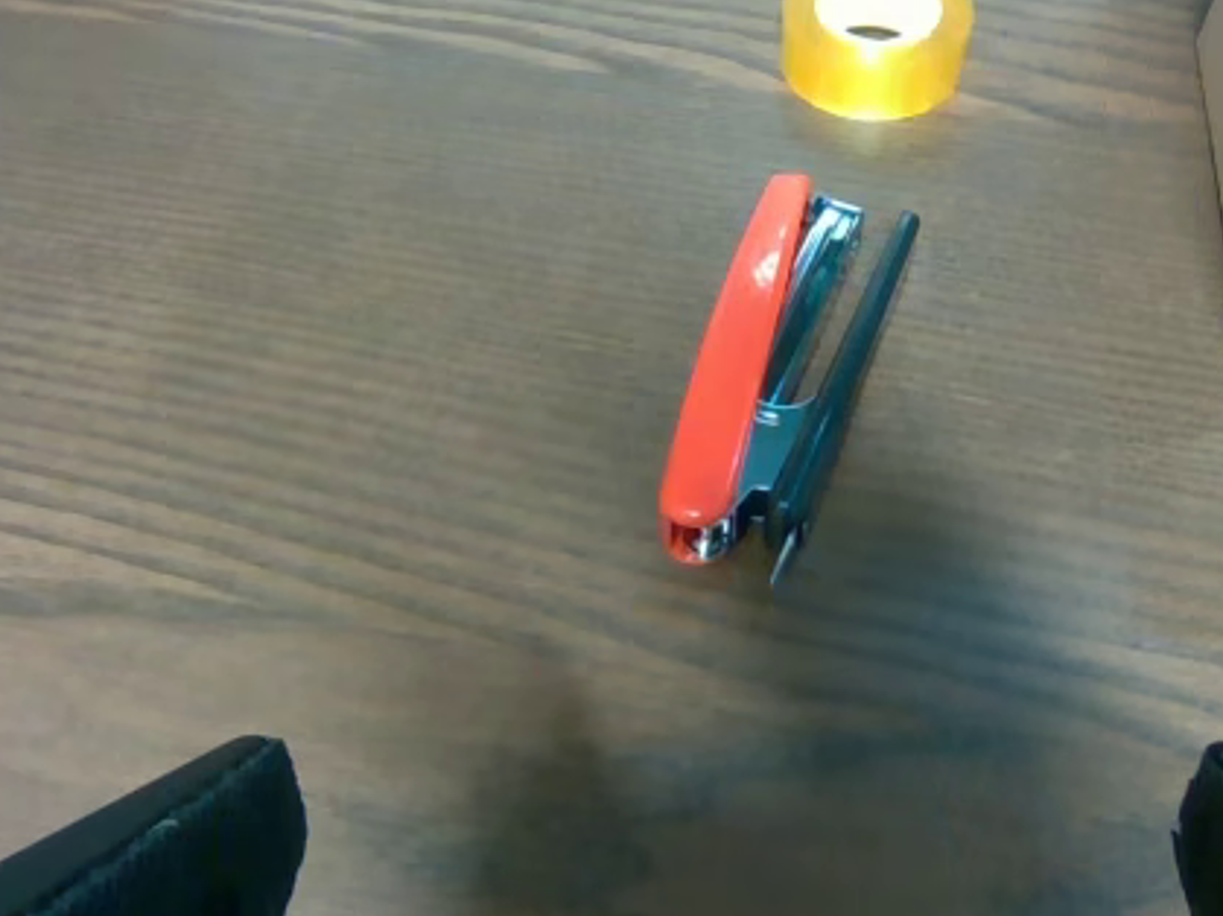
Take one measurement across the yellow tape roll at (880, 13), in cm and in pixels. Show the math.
Actual span ~ 5.2 cm
Edge pixels: (783, 37), (967, 37)
Span in the image = 967 - 783 = 184 px
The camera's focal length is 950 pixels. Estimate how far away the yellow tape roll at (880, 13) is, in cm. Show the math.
Distance = focal length * actual span / span in the image = 950 * 5.2 / 184 = 26.8 cm
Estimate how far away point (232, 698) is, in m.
0.19
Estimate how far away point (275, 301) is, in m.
0.24
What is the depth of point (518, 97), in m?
0.28
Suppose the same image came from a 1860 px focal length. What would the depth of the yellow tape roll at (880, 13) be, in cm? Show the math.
Distance = focal length * actual span / span in the image = 1860 * 5.2 / 184 = 52.6 cm
